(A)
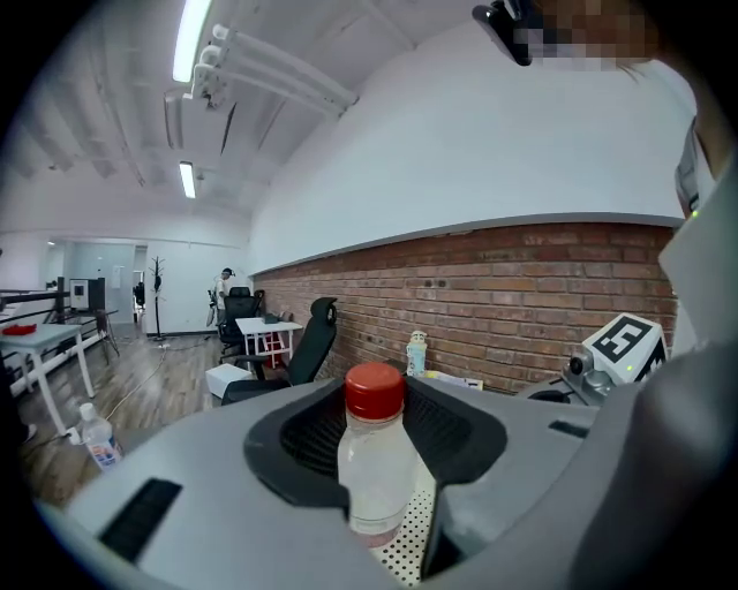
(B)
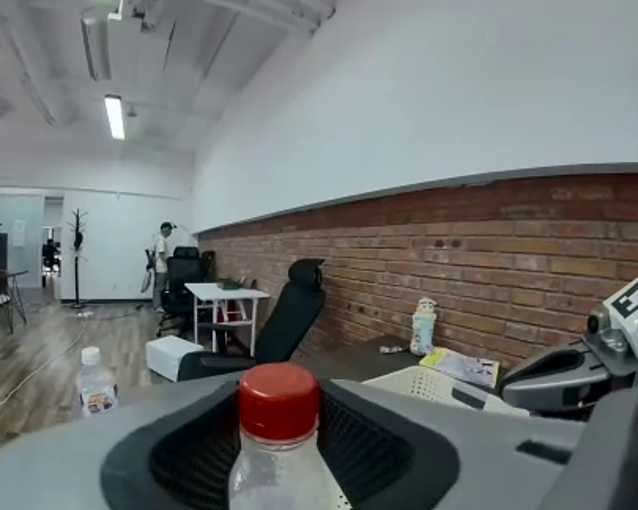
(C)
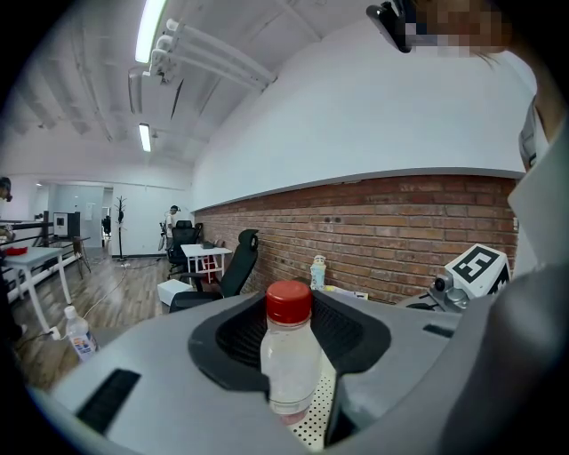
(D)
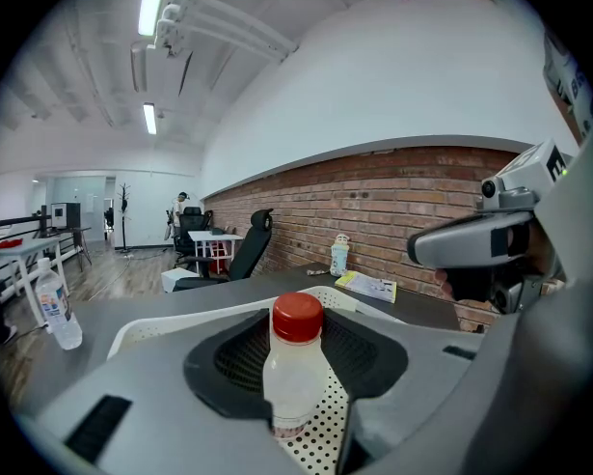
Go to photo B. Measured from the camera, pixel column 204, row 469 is 2.2 in away.
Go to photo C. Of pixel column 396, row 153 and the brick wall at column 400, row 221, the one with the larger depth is the brick wall at column 400, row 221.
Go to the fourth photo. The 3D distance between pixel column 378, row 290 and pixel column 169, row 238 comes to 188.2 in.
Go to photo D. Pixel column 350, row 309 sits 9.9 in from the camera.
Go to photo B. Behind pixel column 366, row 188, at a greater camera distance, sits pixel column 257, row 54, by 33.7 in.
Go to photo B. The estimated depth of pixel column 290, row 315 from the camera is 50.7 in.
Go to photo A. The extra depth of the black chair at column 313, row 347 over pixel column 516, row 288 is 19.2 in.
